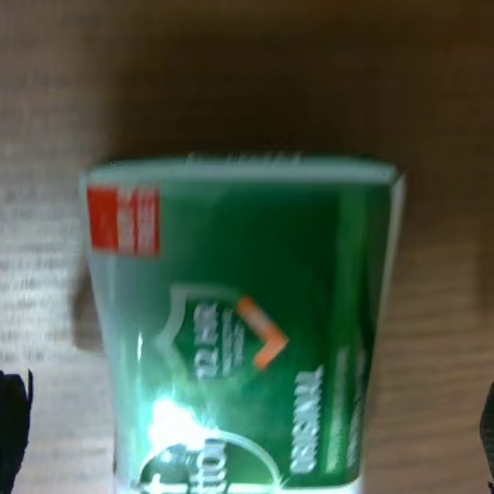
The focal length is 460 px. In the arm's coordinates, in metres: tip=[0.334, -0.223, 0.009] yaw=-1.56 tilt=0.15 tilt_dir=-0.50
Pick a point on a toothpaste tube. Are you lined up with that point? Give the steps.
Toothpaste tube: pixel (240, 243)
Going straight down, the gripper lands at: (253, 415)
Offset right in the picture: about -0.003 m
Offset up in the picture: about 0.040 m
Picture right, in the arm's axes = (cos(yaw), sin(yaw)) = (cos(-1.56), sin(-1.56)) = (0.011, -1.000)
Picture up, in the arm's axes = (-sin(yaw), cos(yaw)) = (1.000, 0.011)
Move = offset right * picture right + offset up * picture up = -0.003 * (0.011, -1.000) + 0.040 * (1.000, 0.011) = (0.040, 0.003) m
New position = tip + move = (0.334, -0.223) + (0.040, 0.003) = (0.374, -0.220) m
Distance to move = sqrt(0.040^2 + 0.003^2) = 0.040 m
Lined up (within 0.02 m)? 0.040 >= 0.02, so no
